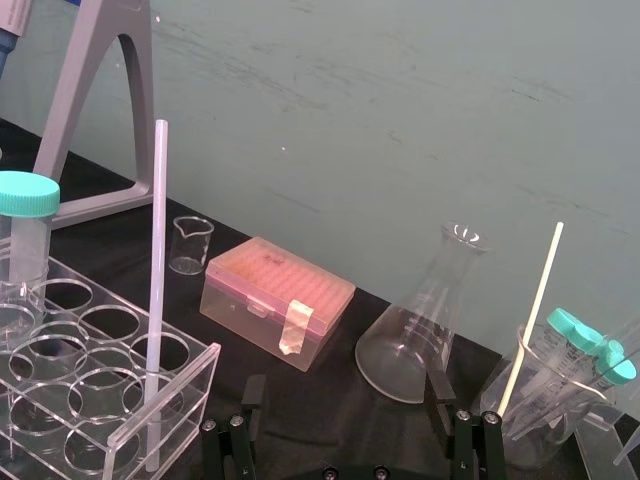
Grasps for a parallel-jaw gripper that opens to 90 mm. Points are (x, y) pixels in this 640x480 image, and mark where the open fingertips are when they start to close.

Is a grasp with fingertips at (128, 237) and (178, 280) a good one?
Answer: No

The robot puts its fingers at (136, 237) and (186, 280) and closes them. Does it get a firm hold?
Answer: No

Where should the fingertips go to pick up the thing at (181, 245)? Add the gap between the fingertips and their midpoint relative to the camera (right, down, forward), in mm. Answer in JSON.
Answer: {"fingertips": [[157, 244], [218, 255]], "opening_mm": 61, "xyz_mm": [-140, 4, 407]}

